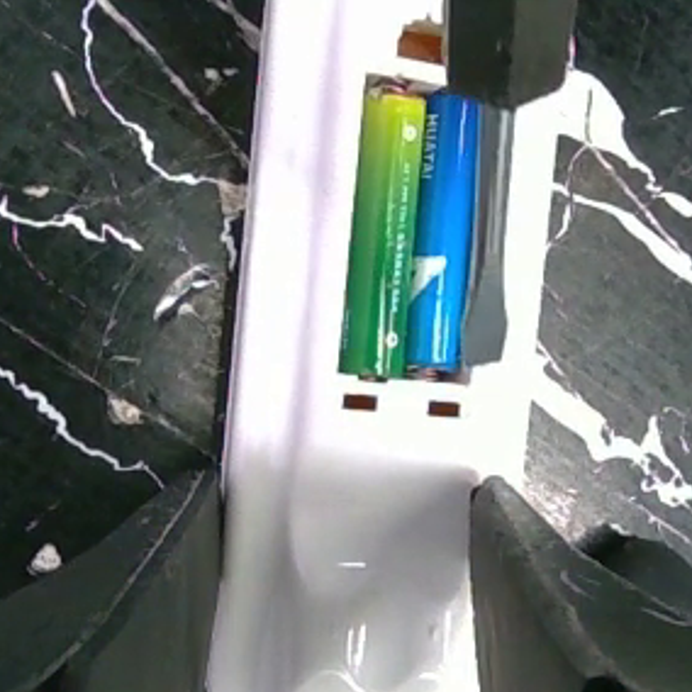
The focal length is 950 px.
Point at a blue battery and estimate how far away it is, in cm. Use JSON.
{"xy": [449, 179], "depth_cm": 14.5}
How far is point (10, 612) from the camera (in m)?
0.09
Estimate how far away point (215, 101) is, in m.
0.16
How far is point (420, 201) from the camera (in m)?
0.15
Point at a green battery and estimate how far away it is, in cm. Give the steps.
Position in the image: (393, 113)
Endpoints: (370, 377), (395, 90)
Span in pixels = √((395 - 370)² + (377 - 90)²) = 288 px
Real span ≈ 4.3 cm
Distance = focal length · real span / span in pixels = 950 · 4.3 / 288 = 14.2 cm
